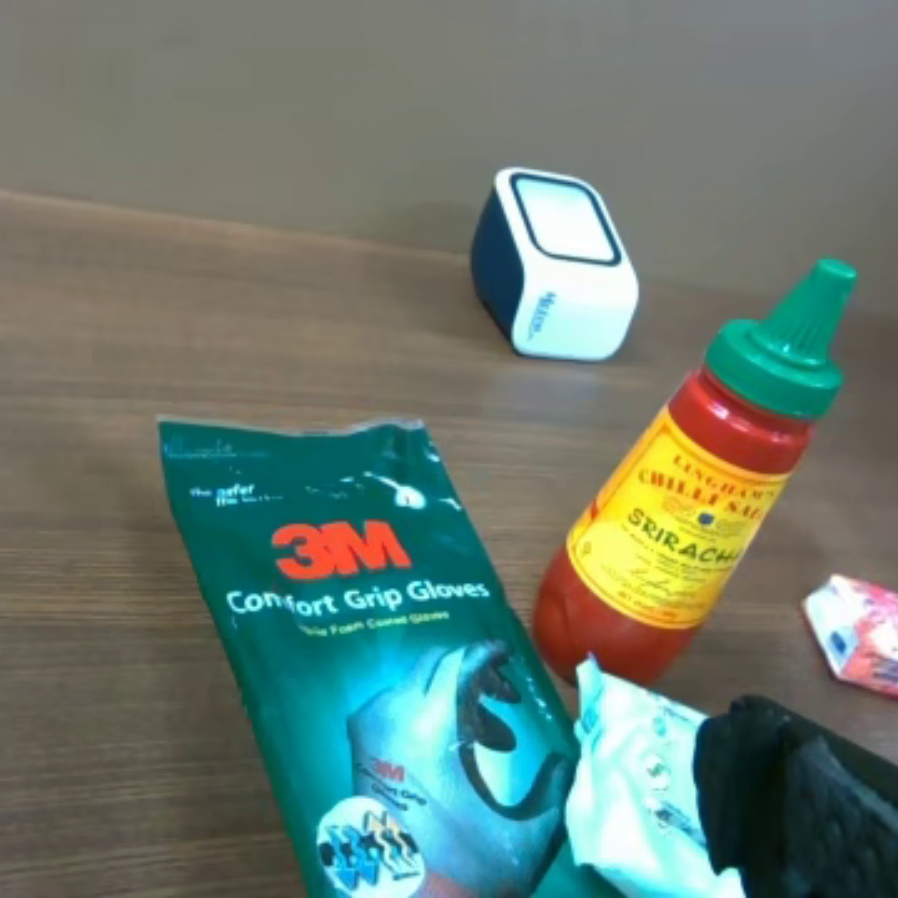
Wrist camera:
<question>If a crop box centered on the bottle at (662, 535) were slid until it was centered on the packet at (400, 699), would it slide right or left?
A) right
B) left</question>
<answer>B</answer>
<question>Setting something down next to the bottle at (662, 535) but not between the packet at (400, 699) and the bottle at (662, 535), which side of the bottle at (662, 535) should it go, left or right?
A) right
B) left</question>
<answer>A</answer>
